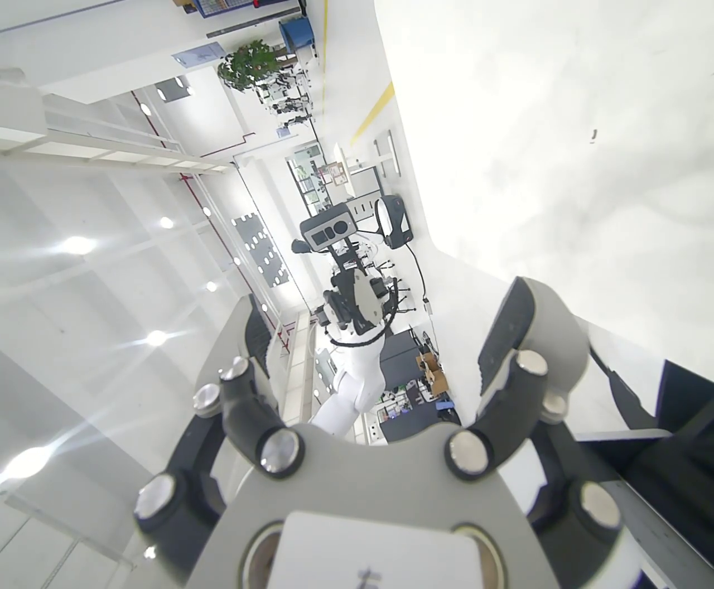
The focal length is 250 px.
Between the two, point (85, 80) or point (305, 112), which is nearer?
point (85, 80)

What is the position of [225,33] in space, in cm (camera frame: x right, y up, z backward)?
(-224.2, 354.6, -365.9)

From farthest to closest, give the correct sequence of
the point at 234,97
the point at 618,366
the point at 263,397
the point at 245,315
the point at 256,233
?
the point at 256,233 > the point at 234,97 > the point at 618,366 > the point at 245,315 > the point at 263,397

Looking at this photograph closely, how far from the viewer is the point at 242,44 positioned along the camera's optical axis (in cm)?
403.4

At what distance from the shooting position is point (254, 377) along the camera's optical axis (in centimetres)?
8.0

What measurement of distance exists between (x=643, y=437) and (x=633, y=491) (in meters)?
0.108

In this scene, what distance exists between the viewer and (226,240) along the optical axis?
22.332 feet

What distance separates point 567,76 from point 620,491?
0.718 m

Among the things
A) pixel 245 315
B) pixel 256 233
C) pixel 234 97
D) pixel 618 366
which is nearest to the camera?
pixel 245 315

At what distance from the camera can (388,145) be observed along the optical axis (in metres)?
2.755

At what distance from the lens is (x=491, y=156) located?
1.168ft

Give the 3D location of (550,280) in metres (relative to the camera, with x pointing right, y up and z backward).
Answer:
(0.232, -0.007, -0.334)

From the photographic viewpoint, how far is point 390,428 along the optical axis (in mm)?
4561

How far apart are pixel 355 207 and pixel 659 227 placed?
139.50 inches

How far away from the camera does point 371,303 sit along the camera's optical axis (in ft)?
0.804

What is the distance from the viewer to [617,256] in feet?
0.796

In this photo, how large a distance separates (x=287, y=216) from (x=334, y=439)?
7.283m

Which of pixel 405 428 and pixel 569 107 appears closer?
pixel 569 107

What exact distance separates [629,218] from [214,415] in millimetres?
322

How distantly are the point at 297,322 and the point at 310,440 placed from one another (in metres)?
7.497

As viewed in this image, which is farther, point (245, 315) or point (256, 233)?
point (256, 233)

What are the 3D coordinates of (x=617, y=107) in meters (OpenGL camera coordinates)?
(0.192, 0.135, -0.200)

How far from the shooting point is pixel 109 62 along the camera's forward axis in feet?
11.057
